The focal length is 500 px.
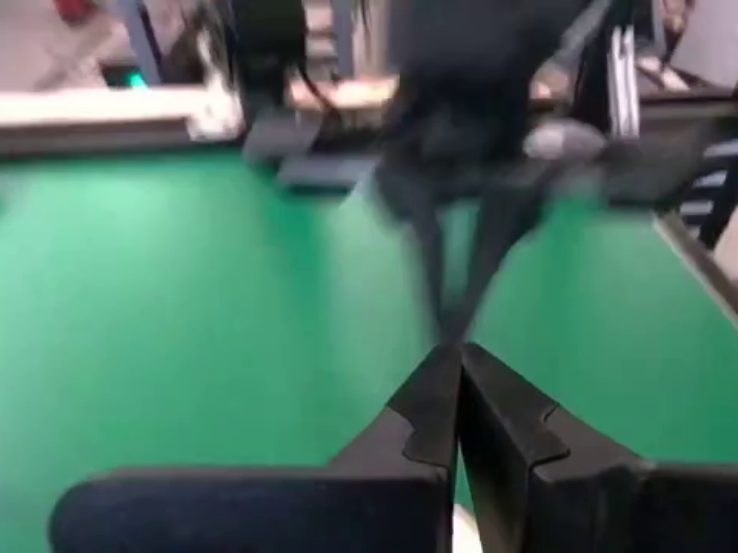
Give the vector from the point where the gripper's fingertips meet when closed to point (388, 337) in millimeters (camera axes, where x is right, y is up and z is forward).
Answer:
(-6, -22, 240)

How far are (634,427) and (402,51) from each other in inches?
9.82

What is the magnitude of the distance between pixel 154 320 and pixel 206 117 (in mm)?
292

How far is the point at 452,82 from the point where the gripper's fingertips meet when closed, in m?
0.11

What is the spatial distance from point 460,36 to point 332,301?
24.7 cm

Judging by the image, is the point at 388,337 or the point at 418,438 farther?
the point at 388,337

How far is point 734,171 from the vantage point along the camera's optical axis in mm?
580

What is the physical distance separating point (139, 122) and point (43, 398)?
37.5 cm

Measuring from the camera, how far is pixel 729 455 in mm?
263

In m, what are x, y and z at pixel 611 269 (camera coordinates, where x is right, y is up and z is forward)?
(0.197, 0.006, 0.387)

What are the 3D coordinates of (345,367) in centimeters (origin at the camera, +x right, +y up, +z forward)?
(-1.5, -6.0, 33.0)

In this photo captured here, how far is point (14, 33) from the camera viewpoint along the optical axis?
3.84 m

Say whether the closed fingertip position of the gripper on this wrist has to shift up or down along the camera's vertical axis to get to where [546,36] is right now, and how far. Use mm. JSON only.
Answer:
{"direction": "up", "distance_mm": 96}

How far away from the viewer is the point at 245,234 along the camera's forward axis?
17.50 inches

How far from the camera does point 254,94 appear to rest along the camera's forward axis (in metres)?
0.53

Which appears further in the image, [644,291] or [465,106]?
[644,291]

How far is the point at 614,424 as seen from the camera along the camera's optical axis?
283 millimetres

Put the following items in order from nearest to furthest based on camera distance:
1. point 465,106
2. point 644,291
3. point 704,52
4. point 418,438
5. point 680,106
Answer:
point 418,438 → point 465,106 → point 644,291 → point 680,106 → point 704,52

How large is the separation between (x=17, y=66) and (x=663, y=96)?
3.95 metres

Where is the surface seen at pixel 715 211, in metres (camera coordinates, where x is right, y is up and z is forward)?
(0.459, 0.087, 0.616)

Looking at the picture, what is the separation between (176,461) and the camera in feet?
0.95

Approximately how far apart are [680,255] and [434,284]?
0.30 m

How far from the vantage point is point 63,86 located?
310.4cm

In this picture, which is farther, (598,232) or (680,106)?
(680,106)

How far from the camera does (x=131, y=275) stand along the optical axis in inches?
16.21

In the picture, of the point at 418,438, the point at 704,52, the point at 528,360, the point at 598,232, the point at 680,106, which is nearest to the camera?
the point at 418,438

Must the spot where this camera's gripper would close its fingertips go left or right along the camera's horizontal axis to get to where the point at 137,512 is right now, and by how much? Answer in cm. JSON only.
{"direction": "left", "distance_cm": 3.7}
